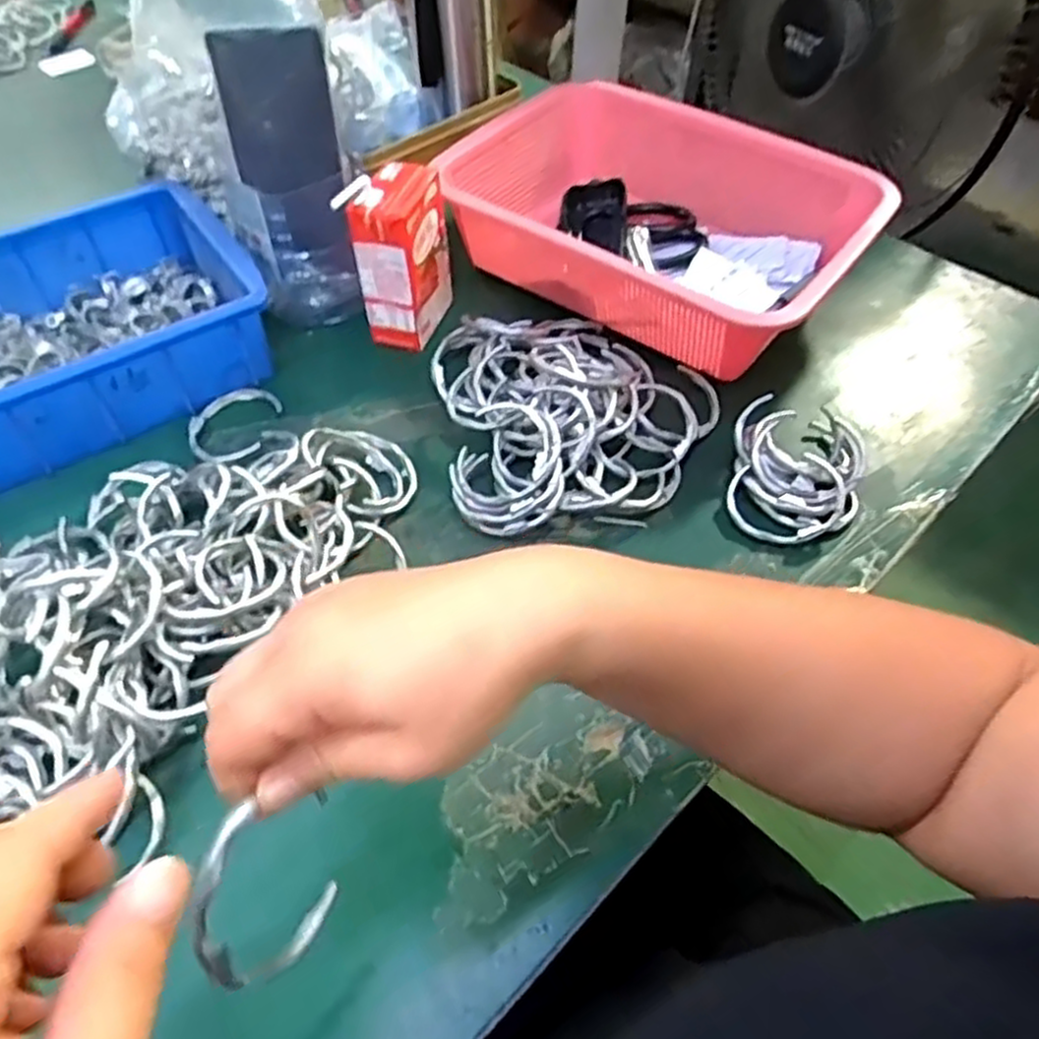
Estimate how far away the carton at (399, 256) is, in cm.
54.2
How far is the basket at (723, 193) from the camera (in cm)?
58.8
